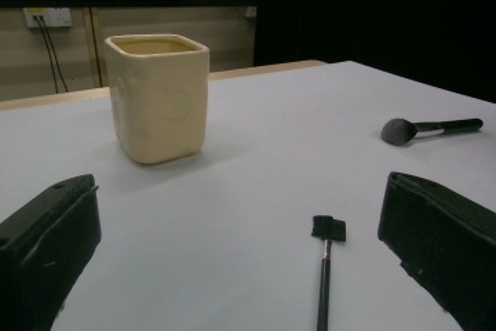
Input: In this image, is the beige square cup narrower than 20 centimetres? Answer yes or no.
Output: Yes
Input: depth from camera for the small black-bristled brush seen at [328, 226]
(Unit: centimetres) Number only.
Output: 24.0
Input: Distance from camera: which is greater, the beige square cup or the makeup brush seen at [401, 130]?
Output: makeup brush
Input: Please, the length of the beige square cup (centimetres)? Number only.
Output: 13.4
